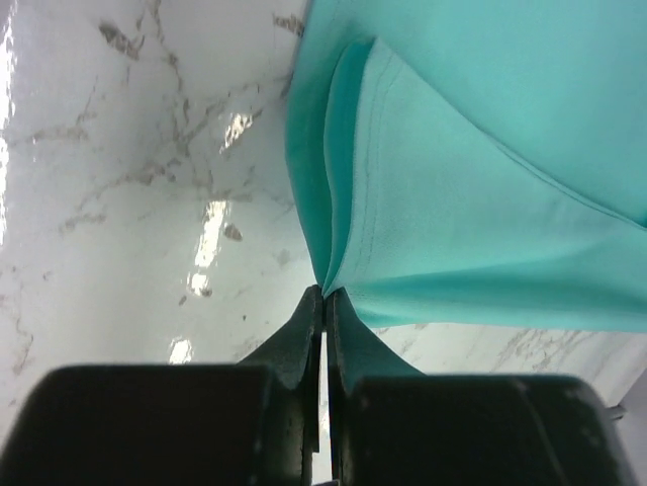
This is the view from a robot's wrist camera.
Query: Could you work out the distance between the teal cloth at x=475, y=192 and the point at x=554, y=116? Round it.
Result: ~7 centimeters
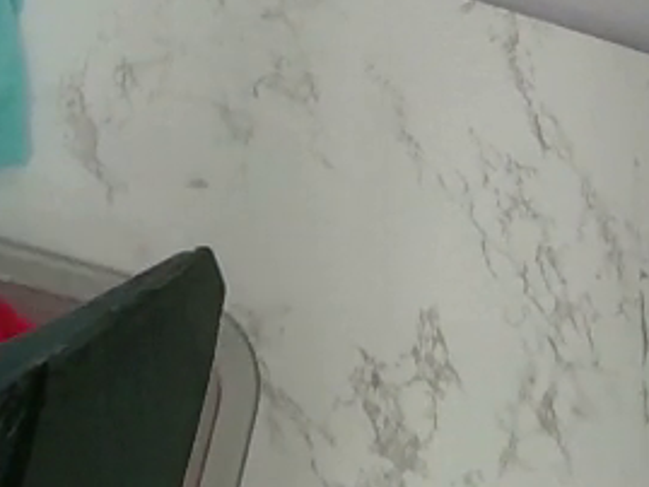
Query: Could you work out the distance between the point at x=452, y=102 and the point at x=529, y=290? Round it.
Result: ~13 centimeters
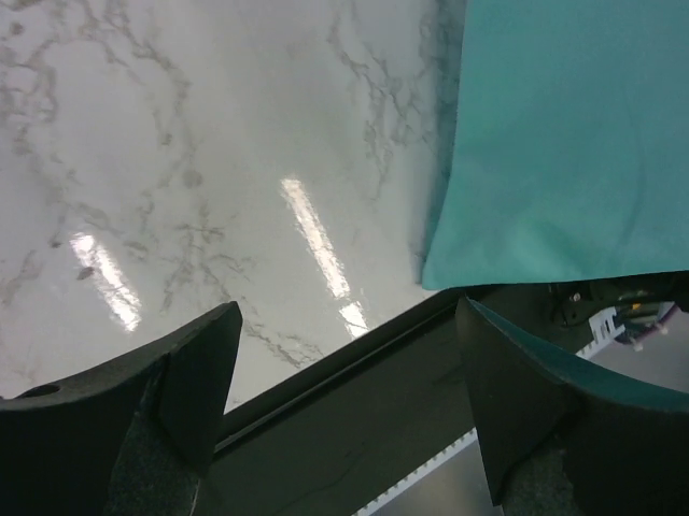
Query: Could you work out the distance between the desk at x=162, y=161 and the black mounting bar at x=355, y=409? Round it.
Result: ~24 centimeters
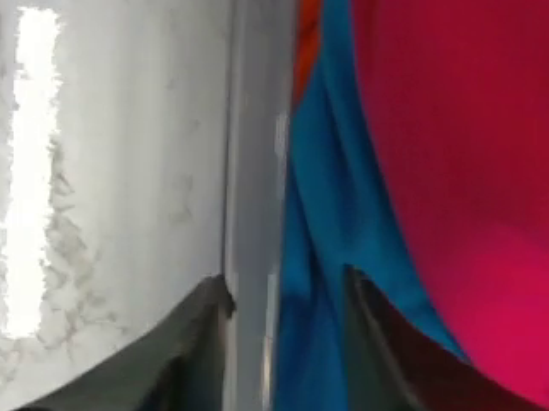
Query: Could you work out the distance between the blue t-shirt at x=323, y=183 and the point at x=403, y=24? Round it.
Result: ~5 centimeters
